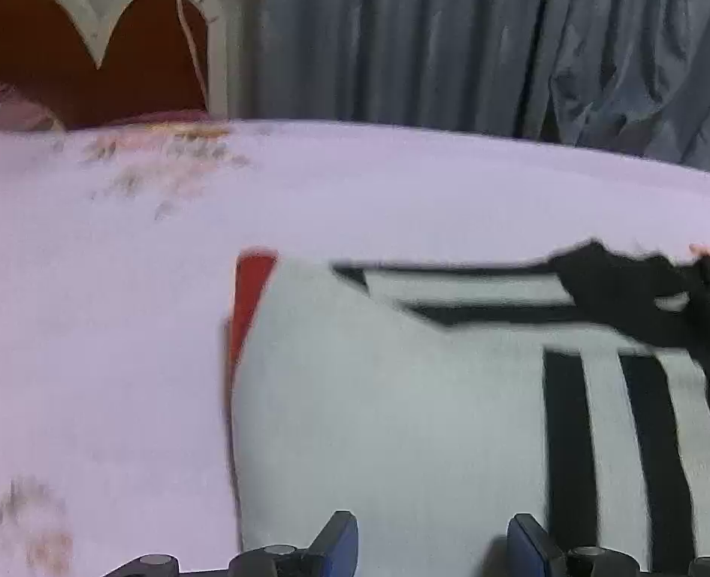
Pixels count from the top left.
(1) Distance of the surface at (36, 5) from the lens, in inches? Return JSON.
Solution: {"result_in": 53.9}
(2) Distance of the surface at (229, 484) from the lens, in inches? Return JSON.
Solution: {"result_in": 7.0}
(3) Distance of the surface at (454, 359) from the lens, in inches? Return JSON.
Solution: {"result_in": 9.2}
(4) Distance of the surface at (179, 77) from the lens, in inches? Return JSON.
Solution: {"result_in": 58.9}
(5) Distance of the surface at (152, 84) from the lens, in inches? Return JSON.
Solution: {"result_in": 59.1}
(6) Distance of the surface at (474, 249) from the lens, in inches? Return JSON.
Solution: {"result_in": 13.0}
